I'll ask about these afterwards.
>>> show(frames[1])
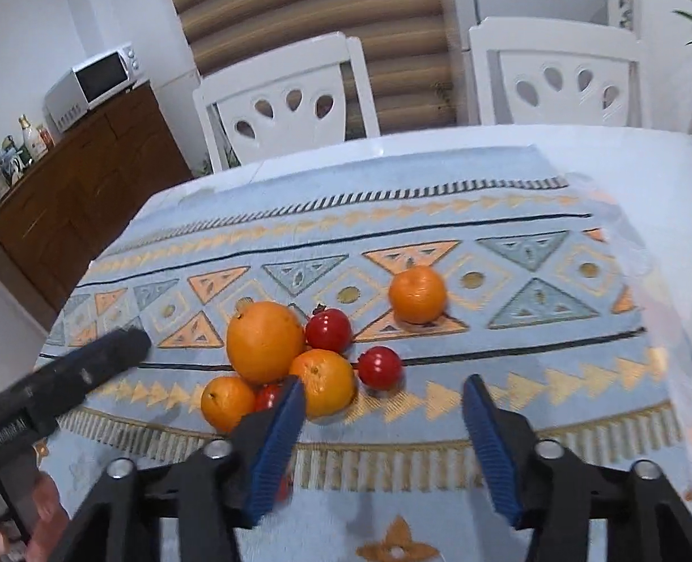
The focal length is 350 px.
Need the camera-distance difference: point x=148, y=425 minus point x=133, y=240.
around -24.2 cm
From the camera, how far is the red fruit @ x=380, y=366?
around 21.5 cm
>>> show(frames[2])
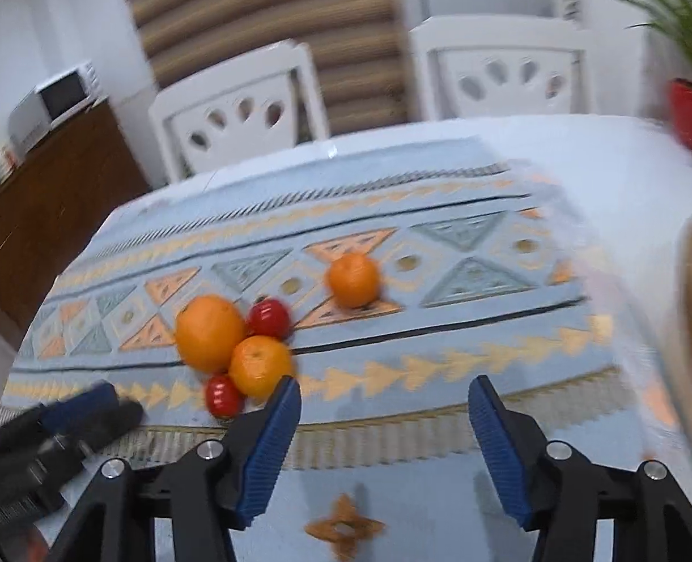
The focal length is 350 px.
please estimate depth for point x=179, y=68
around 145.0 cm
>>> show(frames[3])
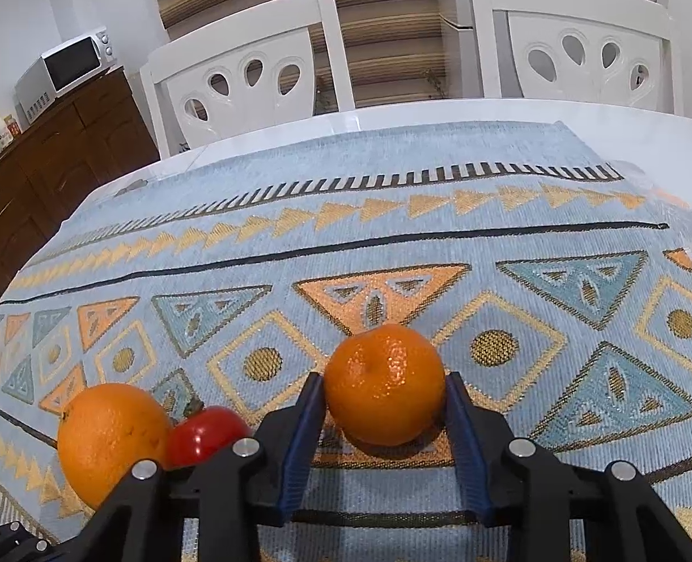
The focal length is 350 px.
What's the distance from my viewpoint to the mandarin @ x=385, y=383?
around 10.4 cm
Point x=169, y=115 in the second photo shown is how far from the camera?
around 63.4 cm
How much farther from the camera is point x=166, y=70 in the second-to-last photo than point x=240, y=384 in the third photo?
129.7 cm
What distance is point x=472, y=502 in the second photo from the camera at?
around 15.4 cm
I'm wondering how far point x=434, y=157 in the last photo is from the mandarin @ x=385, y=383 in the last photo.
around 20.3 cm
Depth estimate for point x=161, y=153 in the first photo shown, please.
around 159.4 cm
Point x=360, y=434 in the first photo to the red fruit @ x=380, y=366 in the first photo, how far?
around 4.7 cm
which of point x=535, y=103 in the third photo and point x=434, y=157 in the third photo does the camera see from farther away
point x=535, y=103 in the third photo
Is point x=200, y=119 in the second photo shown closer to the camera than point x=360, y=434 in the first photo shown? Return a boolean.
false
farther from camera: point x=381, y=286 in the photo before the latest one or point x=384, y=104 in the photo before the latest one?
point x=384, y=104 in the photo before the latest one
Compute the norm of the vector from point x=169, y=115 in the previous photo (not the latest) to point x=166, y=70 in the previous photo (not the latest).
around 126.7 cm
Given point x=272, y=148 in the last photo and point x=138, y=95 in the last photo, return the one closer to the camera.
point x=272, y=148 in the last photo
